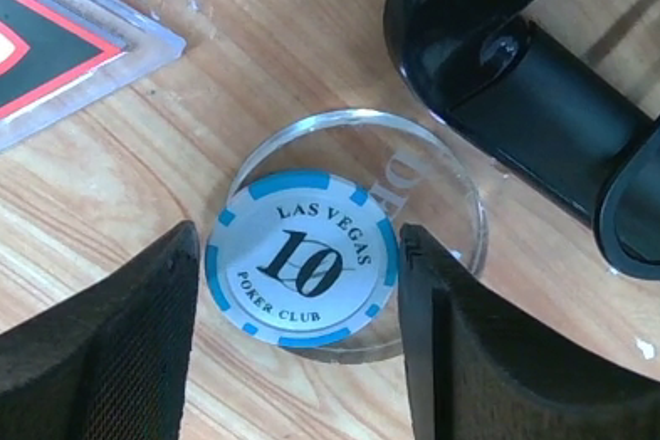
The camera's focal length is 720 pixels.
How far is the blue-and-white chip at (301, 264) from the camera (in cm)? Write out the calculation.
Actual size ≈ 3.6 cm
Opposite edges: (301, 172), (301, 346)
Size in the image = 346 - 172 = 174 px
Depth = focal length × actual size / size in the image = 720 × 3.6 / 174 = 14.9 cm
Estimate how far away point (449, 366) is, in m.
0.09
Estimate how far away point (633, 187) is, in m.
0.14
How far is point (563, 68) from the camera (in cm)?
12.8
